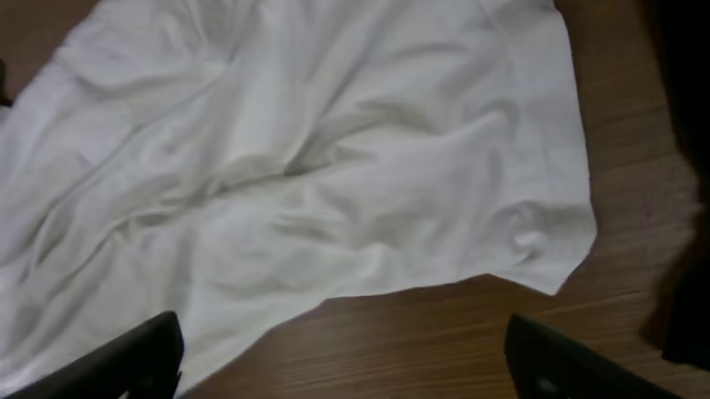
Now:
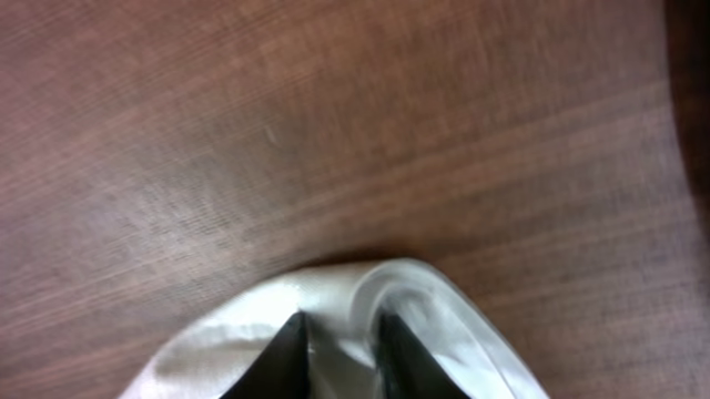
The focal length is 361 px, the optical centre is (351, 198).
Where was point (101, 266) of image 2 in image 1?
out of view
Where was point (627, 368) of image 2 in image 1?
out of view
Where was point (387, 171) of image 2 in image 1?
out of view
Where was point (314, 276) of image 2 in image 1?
out of view
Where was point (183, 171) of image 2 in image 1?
out of view
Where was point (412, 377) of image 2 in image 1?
on the gripper
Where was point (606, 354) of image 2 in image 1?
out of view
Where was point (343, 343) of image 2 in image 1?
out of view
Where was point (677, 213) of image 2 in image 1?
out of view
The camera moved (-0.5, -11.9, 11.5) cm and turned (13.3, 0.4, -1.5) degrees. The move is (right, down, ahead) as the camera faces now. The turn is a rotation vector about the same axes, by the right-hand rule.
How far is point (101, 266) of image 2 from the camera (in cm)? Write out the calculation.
Match in image 1: out of view, so can't triangulate
Depth ≈ 11.8 cm
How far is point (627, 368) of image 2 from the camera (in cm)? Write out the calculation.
Match in image 1: out of view, so can't triangulate
Depth ≈ 9.4 cm
